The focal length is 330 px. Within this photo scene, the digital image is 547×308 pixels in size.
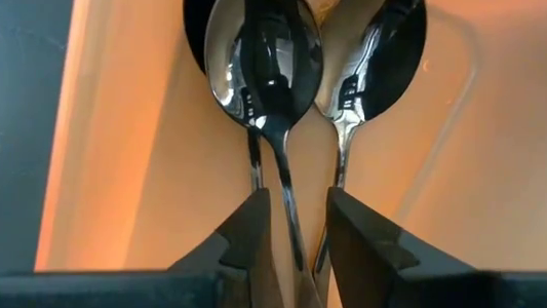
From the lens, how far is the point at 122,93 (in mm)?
127

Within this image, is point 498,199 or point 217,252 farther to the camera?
point 498,199

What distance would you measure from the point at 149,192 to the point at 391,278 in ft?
0.357

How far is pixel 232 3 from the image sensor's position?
0.099 m

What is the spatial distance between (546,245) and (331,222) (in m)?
0.145

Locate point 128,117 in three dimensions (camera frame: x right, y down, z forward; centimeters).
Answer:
(-5.8, -1.5, 13.0)

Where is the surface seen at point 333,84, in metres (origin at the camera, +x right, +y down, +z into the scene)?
(0.021, -0.025, 0.118)

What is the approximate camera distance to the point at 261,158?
0.439 feet

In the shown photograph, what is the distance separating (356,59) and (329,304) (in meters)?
0.113

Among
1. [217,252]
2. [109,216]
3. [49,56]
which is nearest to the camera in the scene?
[217,252]

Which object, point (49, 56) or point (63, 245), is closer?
point (49, 56)

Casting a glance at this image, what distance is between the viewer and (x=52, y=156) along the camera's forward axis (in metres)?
0.134

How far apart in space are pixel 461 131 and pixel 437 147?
12mm

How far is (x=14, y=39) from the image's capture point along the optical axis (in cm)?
11.9

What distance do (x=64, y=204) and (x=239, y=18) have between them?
11.0 cm

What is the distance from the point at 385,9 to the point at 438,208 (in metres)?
0.095

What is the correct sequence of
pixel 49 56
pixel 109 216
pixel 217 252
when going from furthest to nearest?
pixel 109 216, pixel 49 56, pixel 217 252

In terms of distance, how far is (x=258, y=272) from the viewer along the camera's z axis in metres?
0.071

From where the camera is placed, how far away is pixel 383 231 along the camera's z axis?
76mm

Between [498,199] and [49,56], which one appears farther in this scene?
[498,199]

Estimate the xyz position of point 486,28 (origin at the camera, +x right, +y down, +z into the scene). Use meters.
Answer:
(0.085, -0.050, 0.133)

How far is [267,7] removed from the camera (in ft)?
0.327

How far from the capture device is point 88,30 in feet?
0.392
